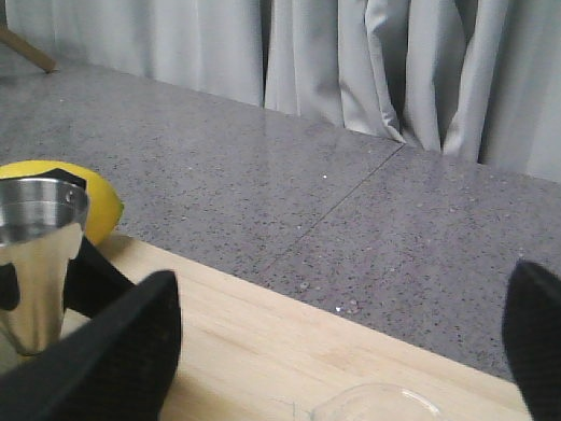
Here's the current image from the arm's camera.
- The lemon located at (106, 208) stays put while the jigger located at (44, 211) is moved to it. Is that move closer to the camera or farther from the camera?
= farther
- What lateral direction should the gripper take to approach the lemon located at (106, 208)?
= left
- Which direction should the gripper move sideways to give the jigger located at (44, 211) a wide berth?
= right
